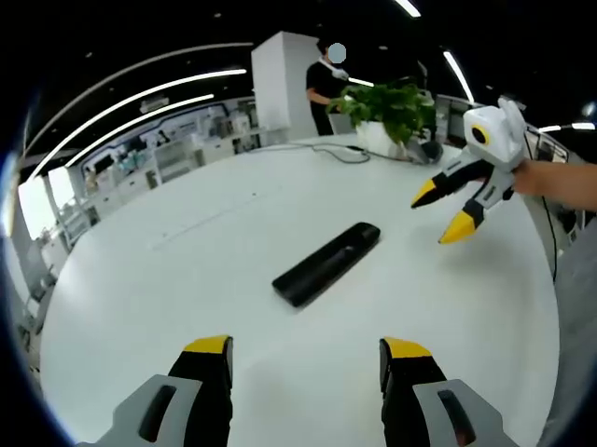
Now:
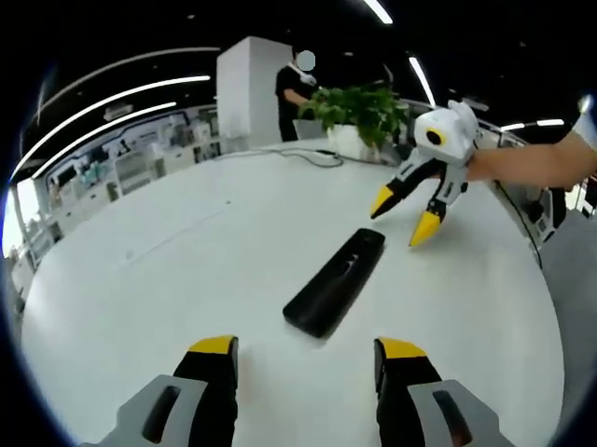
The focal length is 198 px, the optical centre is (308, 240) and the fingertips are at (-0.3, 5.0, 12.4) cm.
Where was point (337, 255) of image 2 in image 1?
[333, 242]
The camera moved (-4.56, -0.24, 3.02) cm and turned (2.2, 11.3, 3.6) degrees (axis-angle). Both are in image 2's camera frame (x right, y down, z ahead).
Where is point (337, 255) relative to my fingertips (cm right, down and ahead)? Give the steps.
In image 1: (333, 242)
Lens distortion: small
Corrected for the turn = (333, 242) rotated by (-2.2, -11.3, -3.6) degrees = (294, 249)
Disparity in x = 294 - 337 = -43 px
Pixels from centre = 294 - 308 = -14 px
Depth = (focal length * move right - pixels from centre * move ahead) / disparity = (198 * (-4.56) - (-14) * 3.02) / (-43) = (-902.88 - (-42.28)) / (-43) = -860.6 / (-43) = 20.0 cm
Right of the camera = (x - centre x) * depth / focal length = (337 - 308) * 20.0 / 198 = 2.9 cm
Down from the camera = (y - centre y) * depth / focal length = (255 - 240) * 20.0 / 198 = 1.5 cm
From the fingertips = (right, down, depth) - fingertips = (2.9, 1.5, 20.0) - (-0.3, 5.0, 12.4) = (3.2, -3.5, 7.6) cm
If I closed now, would that point be between the fingertips? no
